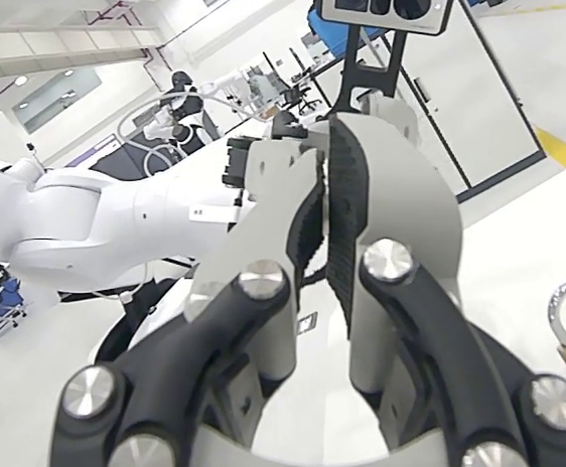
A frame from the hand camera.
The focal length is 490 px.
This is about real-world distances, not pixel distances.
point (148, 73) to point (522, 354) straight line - 6.28 m
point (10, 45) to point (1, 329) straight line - 3.35 m
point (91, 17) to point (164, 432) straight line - 7.26 m
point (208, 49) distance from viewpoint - 6.04 m
